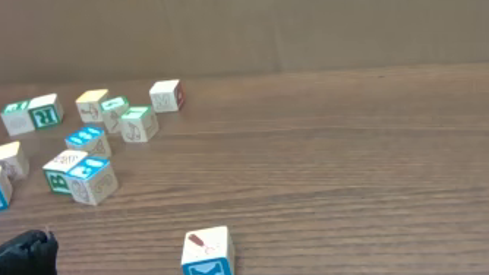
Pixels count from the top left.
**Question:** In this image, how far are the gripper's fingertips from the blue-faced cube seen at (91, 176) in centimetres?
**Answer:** 38.4 cm

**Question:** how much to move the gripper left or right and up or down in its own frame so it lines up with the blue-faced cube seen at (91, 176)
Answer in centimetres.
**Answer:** left 19.7 cm / down 17.9 cm

